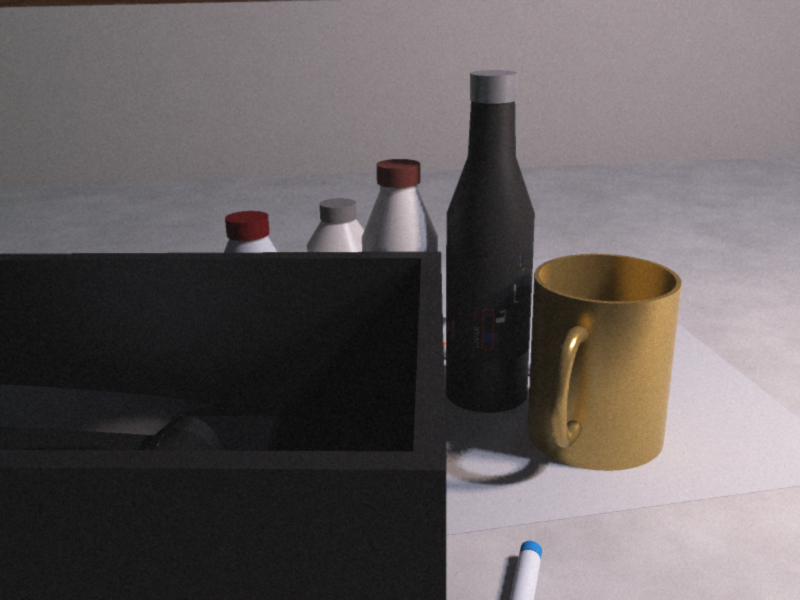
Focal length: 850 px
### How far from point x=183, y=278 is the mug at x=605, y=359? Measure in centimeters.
I'd say 27.6 cm.

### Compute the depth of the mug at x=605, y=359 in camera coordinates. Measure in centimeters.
I'd estimate 50.7 cm.

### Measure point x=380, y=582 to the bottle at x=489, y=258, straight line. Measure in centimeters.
Approximately 26.9 cm.

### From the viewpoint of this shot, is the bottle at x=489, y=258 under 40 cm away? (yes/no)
no

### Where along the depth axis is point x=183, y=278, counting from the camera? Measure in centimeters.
Around 56.5 cm.

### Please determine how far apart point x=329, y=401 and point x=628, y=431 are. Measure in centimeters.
20.2 cm or so.

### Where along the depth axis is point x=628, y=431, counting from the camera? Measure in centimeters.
52.6 cm, roughly.

